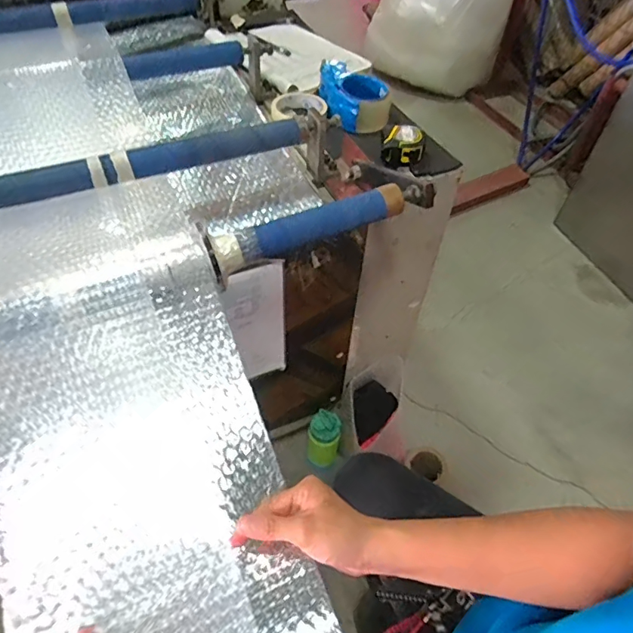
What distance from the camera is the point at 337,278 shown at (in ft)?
2.55

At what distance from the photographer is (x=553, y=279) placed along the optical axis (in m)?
1.72

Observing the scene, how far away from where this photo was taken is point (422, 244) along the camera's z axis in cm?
87.2

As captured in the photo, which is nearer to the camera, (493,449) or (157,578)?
(157,578)

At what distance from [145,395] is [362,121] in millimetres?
590

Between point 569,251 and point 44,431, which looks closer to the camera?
point 44,431

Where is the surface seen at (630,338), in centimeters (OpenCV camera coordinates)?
(101.6, 7.0, 155.7)

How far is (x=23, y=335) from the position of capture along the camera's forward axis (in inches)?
16.85

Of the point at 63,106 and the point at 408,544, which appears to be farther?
the point at 63,106

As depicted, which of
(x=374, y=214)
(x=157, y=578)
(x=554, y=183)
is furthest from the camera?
(x=554, y=183)

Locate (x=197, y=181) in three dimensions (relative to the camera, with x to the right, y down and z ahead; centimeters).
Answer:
(-17.2, -19.5, 69.5)

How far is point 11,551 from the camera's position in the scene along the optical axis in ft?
1.22

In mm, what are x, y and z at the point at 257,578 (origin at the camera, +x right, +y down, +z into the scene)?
(-47, 211, 388)

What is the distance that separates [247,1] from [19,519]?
3.803 ft

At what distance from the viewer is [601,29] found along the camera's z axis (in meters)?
2.20

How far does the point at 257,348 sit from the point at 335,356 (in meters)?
0.20

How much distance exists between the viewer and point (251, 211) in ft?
2.17

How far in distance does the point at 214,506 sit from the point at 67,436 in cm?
13.8

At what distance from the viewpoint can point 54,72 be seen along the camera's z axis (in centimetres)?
71.1

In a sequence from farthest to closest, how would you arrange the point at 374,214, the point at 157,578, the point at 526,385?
the point at 526,385, the point at 374,214, the point at 157,578

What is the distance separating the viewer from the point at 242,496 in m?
0.42

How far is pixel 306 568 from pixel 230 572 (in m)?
0.06

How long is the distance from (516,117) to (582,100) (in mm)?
372
